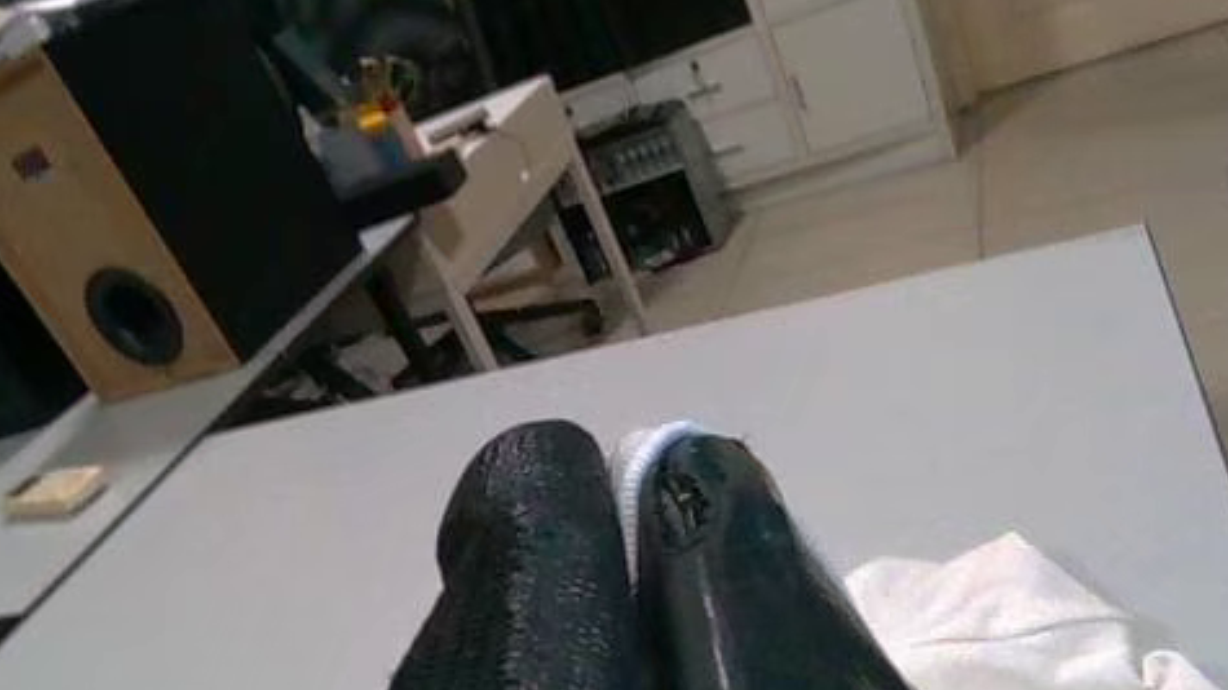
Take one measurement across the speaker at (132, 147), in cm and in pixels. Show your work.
Physical size ≈ 32.9 cm
Edges: (62, 32), (255, 350)
Size in the image = √((255 − 62)² + (350 − 32)²) = 372 px
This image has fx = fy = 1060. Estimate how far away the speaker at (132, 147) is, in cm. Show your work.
Depth = focal length × physical size ÷ size in the image = 1060 × 32.9 ÷ 372 = 93.7 cm
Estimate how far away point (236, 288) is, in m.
1.032
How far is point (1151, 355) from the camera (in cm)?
47.1
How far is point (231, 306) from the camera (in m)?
1.021
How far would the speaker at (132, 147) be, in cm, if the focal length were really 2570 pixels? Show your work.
Depth = focal length × physical size ÷ size in the image = 2570 × 32.9 ÷ 372 = 227.3 cm
